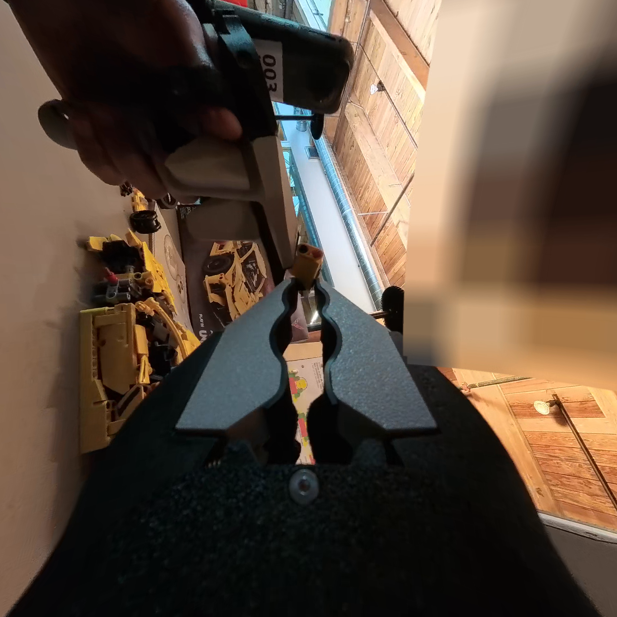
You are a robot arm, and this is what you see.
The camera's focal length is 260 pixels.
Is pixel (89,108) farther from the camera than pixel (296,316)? No.
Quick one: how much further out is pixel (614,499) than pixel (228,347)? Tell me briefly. Close to 78.7 inches.
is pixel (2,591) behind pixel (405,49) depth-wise No.
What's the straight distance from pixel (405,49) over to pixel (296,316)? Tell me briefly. About 174.5 inches apart.
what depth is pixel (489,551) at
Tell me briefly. I'd say 1.6 inches.
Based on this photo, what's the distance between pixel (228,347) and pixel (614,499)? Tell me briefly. Just about 139.6 inches.
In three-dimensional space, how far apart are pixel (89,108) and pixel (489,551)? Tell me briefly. Around 9.0 inches, point to point.
